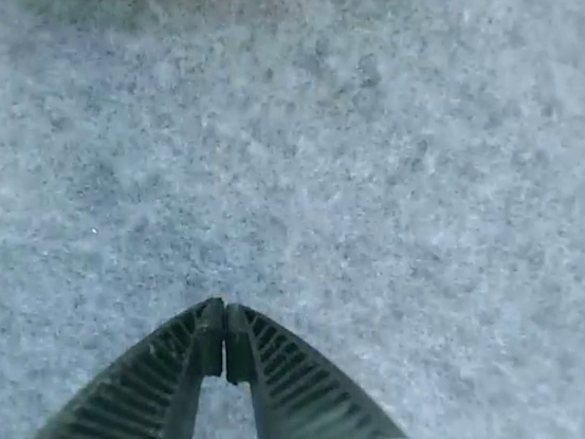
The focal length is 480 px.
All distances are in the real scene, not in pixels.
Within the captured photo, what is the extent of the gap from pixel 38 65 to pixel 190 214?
78mm

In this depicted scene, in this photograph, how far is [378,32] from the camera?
0.173 metres

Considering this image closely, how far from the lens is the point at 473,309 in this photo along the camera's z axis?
0.526 ft

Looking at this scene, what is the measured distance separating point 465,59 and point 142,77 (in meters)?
0.115

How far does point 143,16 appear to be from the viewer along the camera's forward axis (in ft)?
0.572

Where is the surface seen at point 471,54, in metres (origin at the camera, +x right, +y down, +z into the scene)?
(0.063, -0.059, 0.172)

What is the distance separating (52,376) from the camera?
15.6 cm

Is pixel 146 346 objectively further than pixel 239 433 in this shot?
No

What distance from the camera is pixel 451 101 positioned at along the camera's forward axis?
17.0 centimetres

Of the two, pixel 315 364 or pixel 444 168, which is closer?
pixel 315 364

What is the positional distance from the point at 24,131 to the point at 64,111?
0.015 m

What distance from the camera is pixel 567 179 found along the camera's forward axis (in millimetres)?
165

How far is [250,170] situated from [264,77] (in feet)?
0.113

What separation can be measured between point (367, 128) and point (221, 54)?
0.059m

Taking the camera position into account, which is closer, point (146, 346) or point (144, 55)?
point (146, 346)

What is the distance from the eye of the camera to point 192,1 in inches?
6.89

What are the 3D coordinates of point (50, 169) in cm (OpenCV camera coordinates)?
(-8.4, -1.7, 16.6)

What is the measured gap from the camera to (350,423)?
3.36 inches

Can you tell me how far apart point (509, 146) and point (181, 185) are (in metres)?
0.115

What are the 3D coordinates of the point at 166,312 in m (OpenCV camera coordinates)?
(-0.042, 0.031, 0.159)

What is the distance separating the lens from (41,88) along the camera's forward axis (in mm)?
171
